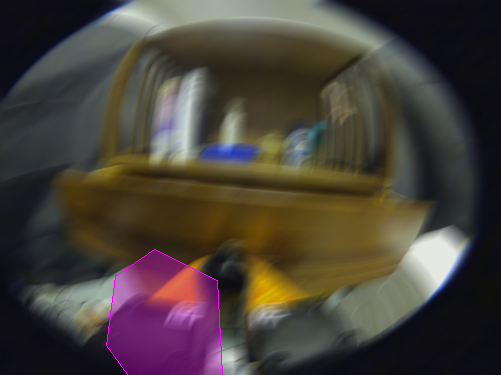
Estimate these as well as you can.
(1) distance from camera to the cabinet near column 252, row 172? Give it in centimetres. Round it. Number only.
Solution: 25
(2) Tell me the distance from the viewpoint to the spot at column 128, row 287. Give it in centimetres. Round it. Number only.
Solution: 62
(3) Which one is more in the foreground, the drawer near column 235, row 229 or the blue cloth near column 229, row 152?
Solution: drawer
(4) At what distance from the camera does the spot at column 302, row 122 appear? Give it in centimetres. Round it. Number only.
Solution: 54
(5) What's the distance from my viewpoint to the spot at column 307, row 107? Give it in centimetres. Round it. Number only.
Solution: 53
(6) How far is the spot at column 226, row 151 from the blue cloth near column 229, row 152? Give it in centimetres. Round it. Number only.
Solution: 1
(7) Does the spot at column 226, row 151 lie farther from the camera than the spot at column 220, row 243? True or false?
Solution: true
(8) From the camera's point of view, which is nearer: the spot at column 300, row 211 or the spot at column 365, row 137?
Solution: spot at column 300, row 211
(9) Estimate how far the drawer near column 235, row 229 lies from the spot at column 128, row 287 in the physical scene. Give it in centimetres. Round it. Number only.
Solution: 101
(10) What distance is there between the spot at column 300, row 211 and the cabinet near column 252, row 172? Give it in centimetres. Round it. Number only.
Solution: 13
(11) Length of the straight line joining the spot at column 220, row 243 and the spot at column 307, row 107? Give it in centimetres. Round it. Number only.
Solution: 59
